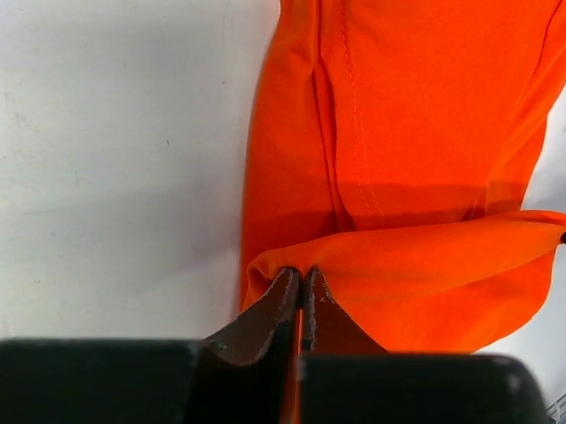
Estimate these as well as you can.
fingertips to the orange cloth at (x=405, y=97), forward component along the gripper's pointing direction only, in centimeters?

9.6

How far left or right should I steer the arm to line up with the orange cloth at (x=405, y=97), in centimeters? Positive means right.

+4.8

